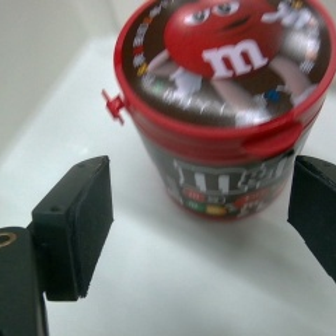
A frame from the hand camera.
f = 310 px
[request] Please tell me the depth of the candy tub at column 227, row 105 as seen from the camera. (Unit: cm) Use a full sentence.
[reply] The distance from the camera to the candy tub at column 227, row 105 is 8 centimetres.
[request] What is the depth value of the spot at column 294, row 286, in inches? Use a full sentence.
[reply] The camera sees the spot at column 294, row 286 at a depth of 5 inches.
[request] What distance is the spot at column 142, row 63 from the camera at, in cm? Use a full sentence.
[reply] Looking through the camera, the spot at column 142, row 63 is about 9 centimetres away.
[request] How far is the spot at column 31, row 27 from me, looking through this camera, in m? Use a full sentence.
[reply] The camera sees the spot at column 31, row 27 at a depth of 0.16 metres.
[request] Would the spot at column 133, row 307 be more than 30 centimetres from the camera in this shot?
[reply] No
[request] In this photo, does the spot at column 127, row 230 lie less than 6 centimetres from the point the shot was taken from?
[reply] No
